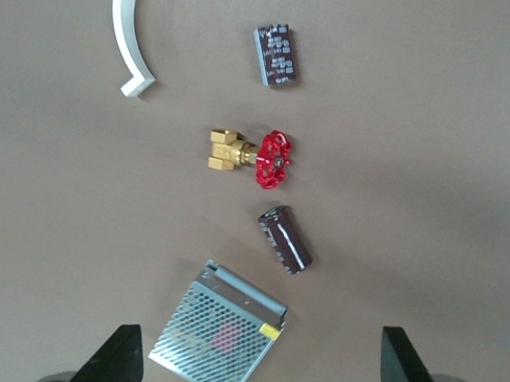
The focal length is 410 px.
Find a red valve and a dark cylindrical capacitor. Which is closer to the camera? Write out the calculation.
Red valve: at (275, 148), depth ≈ 34.5 cm
Dark cylindrical capacitor: at (278, 222), depth ≈ 38.0 cm
Depths: 34.5 < 38.0
Answer: red valve
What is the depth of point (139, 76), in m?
0.359
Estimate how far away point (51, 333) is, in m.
0.480
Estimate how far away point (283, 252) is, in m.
0.384
